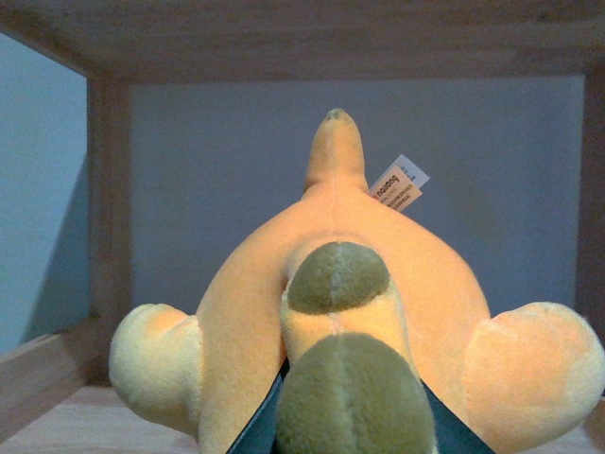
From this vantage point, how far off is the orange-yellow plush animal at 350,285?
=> 7.6 centimeters
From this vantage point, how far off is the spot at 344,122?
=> 18.3 centimeters
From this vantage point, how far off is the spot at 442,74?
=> 46.1 centimeters
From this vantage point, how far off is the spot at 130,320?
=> 15.2 centimeters
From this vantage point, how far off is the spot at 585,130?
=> 45.7 centimeters
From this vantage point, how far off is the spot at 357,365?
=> 6.1 centimeters
